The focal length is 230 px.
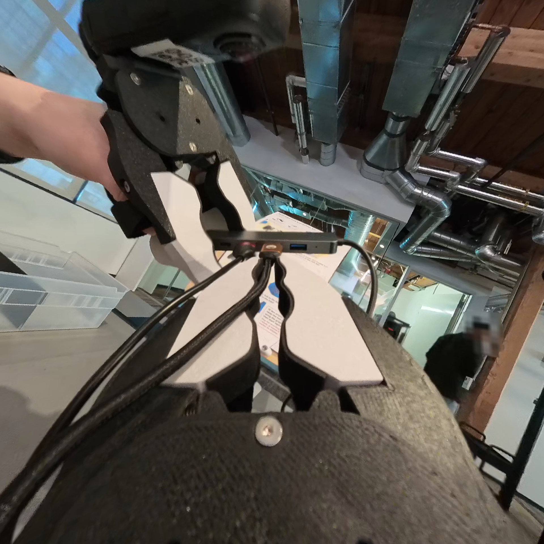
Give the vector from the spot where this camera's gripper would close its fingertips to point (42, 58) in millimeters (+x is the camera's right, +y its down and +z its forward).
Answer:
(-1969, -1830, 1816)

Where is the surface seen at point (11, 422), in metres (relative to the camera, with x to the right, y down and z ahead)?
(-0.277, 0.160, 0.242)

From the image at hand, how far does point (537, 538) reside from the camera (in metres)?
2.373

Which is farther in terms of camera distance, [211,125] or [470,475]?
[211,125]

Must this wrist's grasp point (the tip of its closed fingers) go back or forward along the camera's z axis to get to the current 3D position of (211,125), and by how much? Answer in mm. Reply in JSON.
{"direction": "forward", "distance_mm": 26}

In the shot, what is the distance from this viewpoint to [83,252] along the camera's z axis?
2.838 meters

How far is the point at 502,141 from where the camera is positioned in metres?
2.371

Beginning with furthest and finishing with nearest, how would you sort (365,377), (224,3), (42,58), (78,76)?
(78,76) → (42,58) → (224,3) → (365,377)

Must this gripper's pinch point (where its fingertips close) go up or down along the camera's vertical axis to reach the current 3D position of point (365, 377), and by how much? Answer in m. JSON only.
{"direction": "down", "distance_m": 0.037}

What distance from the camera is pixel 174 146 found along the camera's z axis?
14.2cm

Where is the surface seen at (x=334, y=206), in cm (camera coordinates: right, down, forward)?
(104.5, -109.2, 381.8)

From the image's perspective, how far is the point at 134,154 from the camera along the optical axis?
12.5 cm

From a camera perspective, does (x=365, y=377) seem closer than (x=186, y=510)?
No

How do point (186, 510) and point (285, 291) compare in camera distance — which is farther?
point (285, 291)

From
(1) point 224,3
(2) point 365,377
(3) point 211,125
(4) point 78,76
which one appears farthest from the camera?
(4) point 78,76

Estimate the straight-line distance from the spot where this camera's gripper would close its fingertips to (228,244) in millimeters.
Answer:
44

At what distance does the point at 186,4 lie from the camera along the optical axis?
0.096 metres

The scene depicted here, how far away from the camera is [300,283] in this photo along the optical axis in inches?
4.09

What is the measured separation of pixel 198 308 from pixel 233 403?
369mm

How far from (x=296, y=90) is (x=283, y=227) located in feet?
8.471

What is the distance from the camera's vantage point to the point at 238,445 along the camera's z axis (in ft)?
0.157

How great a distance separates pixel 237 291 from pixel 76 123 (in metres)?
0.162

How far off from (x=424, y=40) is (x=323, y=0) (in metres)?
0.690

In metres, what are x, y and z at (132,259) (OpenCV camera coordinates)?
(-2.065, -0.191, 3.377)

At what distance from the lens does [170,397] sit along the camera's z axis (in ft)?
0.198

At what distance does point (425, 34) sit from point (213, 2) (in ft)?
7.063

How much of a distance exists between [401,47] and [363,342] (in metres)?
2.291
